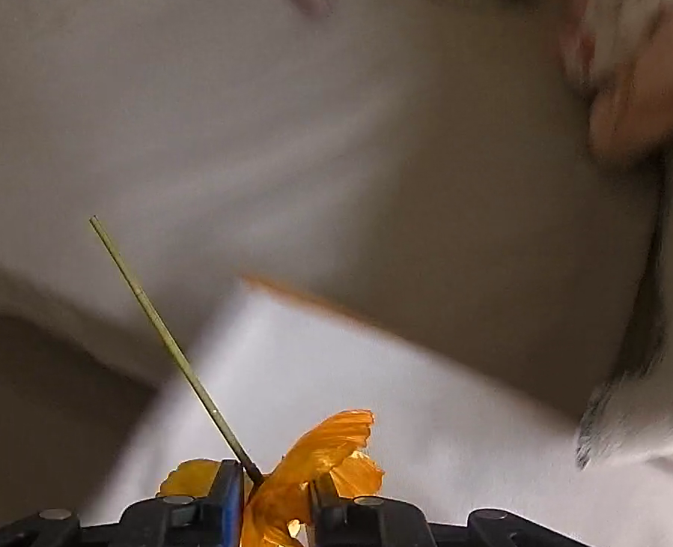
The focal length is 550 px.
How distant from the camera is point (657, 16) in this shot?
366 millimetres

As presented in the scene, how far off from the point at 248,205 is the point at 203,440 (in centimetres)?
24.4

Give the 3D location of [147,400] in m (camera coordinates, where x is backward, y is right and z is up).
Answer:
(-0.877, -0.315, -0.209)

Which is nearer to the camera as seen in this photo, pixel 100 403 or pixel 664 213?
pixel 664 213

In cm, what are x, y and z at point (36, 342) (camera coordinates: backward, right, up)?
(-96.6, -57.9, -12.4)

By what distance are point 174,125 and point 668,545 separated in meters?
0.578

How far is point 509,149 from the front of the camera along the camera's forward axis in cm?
50.6

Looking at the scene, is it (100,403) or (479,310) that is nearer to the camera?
(479,310)

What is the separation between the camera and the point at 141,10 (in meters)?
0.726

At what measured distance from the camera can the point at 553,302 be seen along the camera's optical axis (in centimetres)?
42.2

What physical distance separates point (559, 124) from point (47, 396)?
925 millimetres

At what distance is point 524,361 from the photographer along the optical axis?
15.67 inches

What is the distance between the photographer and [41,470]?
0.842 meters

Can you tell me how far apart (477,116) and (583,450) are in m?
0.370

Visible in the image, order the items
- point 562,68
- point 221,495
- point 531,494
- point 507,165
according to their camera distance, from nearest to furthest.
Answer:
point 221,495
point 531,494
point 507,165
point 562,68

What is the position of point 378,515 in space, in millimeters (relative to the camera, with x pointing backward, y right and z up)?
(-90, 8, -41)

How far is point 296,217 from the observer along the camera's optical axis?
0.487m

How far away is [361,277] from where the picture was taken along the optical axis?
1.476 ft

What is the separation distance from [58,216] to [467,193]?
0.413m

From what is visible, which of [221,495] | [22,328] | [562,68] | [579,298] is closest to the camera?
[221,495]

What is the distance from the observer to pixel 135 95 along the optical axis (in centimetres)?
61.4

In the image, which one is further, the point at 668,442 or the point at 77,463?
the point at 77,463

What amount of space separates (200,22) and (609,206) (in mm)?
542
